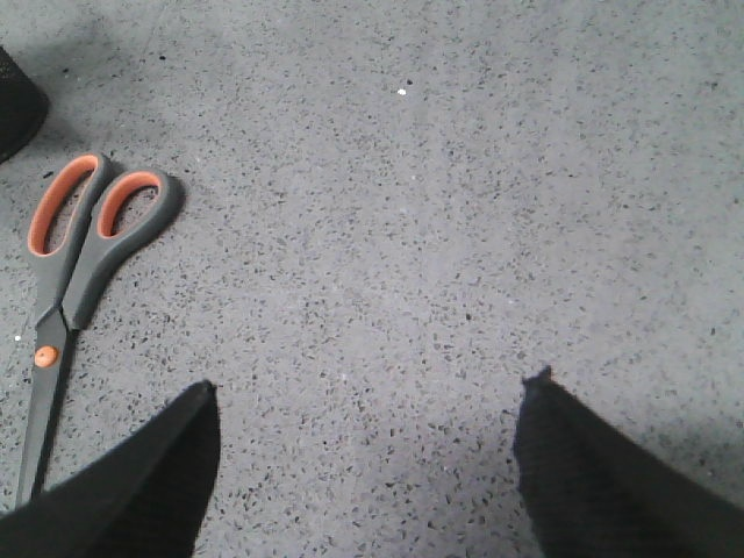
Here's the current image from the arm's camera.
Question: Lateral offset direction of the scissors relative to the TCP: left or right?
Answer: left

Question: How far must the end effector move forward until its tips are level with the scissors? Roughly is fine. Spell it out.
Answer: seventeen centimetres

